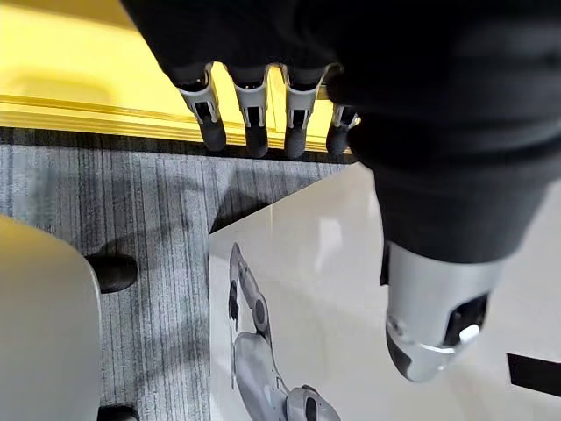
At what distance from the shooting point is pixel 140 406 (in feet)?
1.554

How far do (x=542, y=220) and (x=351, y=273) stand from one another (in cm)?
10.2

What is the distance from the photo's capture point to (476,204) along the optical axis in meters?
0.055

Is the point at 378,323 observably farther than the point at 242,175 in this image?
No

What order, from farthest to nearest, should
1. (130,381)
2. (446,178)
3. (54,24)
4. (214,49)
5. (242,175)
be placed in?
(242,175), (130,381), (54,24), (214,49), (446,178)

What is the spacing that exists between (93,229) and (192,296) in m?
0.224

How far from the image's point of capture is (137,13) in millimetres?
69

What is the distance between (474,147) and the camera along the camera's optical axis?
50 millimetres

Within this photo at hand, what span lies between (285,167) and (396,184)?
659mm

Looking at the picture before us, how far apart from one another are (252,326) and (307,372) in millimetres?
116

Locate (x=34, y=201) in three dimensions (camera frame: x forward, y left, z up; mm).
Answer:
(465, 450, 29)

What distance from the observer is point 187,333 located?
1.735 feet

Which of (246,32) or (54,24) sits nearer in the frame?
(246,32)

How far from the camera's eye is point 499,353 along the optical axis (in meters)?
0.107

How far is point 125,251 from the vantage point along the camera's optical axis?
1.683 ft

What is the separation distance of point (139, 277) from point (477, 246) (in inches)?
22.55

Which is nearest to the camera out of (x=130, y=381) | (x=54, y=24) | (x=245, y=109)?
(x=245, y=109)

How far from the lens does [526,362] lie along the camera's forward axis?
0.327 feet

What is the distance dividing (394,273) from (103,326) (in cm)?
56.3

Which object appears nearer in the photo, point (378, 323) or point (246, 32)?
point (246, 32)

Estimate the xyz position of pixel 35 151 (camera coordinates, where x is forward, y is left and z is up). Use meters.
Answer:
(0.480, 0.464, 0.121)

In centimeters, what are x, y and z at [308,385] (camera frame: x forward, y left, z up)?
(22.2, -1.7, -14.1)

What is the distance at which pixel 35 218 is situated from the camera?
1.514ft
